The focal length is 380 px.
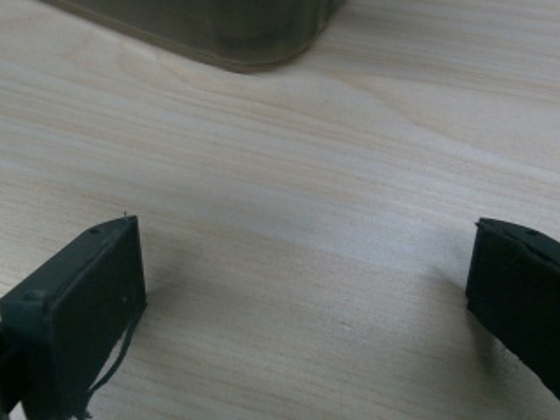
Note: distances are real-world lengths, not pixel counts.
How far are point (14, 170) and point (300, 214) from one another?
3.55 inches

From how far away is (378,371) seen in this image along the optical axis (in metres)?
0.09

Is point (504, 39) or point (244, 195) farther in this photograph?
point (504, 39)

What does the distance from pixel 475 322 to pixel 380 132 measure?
0.06 meters

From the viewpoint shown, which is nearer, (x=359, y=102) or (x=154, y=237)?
(x=154, y=237)

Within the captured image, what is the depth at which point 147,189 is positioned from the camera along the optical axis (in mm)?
114

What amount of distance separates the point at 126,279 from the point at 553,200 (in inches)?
4.72

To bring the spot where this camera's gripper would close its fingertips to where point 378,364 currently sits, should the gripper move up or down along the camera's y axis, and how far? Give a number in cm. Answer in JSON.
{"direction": "down", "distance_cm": 3.1}

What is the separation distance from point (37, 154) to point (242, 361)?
0.09 m

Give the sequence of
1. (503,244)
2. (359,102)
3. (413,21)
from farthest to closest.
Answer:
(413,21) → (359,102) → (503,244)

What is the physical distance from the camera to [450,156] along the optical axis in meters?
0.12

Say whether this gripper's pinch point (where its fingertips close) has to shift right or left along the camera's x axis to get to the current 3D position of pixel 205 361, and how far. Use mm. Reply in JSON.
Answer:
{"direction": "left", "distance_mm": 24}

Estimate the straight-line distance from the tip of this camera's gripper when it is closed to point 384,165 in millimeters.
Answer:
34

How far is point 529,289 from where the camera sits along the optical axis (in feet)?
0.23

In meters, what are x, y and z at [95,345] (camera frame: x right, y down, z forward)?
(-0.032, 0.024, 0.065)

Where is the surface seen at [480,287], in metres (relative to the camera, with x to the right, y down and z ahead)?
(0.044, 0.017, 0.084)

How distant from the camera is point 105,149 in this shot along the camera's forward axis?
12.1 centimetres

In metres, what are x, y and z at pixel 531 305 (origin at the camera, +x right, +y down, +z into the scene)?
(0.045, 0.017, 0.069)

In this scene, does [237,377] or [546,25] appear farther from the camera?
[546,25]

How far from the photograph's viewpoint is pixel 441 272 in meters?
0.10

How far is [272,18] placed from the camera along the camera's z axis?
0.12 meters

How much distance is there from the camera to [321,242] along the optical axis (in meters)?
0.11

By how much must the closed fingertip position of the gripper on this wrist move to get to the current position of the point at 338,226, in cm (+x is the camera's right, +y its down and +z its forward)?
(1.1, -0.2, -0.4)

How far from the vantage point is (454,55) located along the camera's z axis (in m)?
0.14

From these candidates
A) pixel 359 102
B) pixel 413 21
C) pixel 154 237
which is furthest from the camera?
pixel 413 21

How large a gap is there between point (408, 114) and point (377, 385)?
0.09 meters

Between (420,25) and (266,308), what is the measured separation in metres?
0.13
